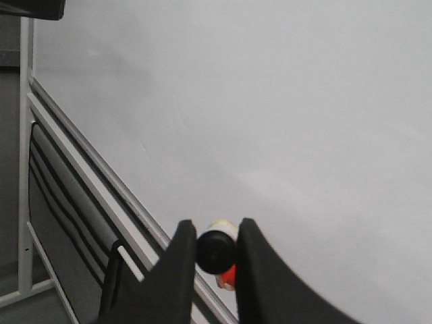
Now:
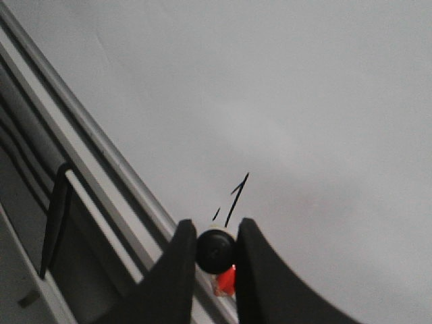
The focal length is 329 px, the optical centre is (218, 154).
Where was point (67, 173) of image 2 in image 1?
[119, 248]
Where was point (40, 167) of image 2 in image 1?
[97, 246]
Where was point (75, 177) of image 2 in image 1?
[126, 252]
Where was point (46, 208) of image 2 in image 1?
[102, 282]
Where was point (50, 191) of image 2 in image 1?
[105, 266]
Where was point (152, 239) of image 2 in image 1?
hidden
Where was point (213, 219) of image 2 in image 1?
hidden
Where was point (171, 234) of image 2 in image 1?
[203, 291]
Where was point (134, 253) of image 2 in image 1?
hidden
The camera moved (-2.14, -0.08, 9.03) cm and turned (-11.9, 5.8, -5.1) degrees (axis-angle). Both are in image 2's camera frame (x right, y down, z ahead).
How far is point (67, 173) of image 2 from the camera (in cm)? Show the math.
Same point in image 1: (119, 248)
Lens distortion: small
With the camera's turn undone = (119, 248) rotated by (11.9, -5.8, 5.1) degrees = (80, 169)
Parallax in x = 80 - 67 = 13 px
Pixels from centre = 80 - 218 = -138 px
Depth = (focal length * move right - pixels from centre * move ahead) / parallax = (329 * (-2.14) - (-138) * 9.03) / 13 = (-704.06 - (-1246.14)) / 13 = 542.08 / 13 = 41.7 cm
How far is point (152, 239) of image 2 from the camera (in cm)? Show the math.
Same point in image 1: hidden, so can't triangulate
Estimated depth ≈ 31.8 cm
